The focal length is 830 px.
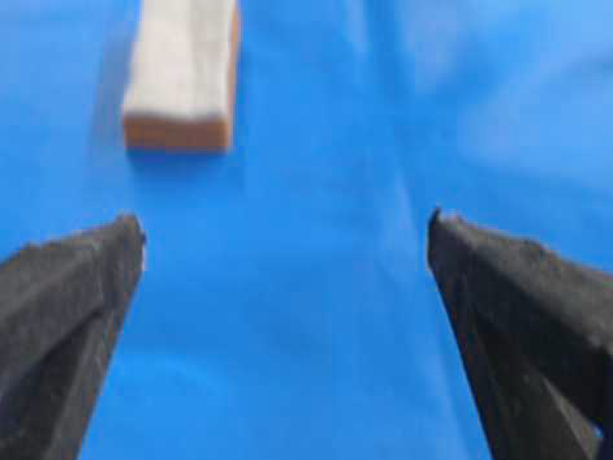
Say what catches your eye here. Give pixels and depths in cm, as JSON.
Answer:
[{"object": "sponge", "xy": [182, 65], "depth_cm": 44.1}, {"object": "blue cloth", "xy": [303, 326], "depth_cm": 37.6}]

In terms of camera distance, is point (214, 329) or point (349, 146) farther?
point (349, 146)

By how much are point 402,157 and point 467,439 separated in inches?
6.30

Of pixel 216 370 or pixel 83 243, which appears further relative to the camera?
pixel 216 370

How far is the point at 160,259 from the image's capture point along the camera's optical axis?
39.3 centimetres

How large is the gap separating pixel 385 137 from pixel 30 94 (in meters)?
0.199

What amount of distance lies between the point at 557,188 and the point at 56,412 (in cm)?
35.6

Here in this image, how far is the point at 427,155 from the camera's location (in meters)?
0.447

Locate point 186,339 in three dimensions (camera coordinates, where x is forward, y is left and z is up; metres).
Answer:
(0.367, 0.053, -0.048)

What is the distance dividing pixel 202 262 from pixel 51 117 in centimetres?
12.8

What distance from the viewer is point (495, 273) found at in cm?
12.6

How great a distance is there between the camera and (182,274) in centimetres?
38.9

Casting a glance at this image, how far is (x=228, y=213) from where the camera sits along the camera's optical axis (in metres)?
0.414

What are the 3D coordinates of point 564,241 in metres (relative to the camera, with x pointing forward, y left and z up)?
(0.416, -0.128, -0.006)

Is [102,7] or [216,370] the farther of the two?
[102,7]

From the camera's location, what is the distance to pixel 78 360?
0.137 meters

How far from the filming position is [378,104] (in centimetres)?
47.0

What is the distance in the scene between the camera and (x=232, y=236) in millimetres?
405
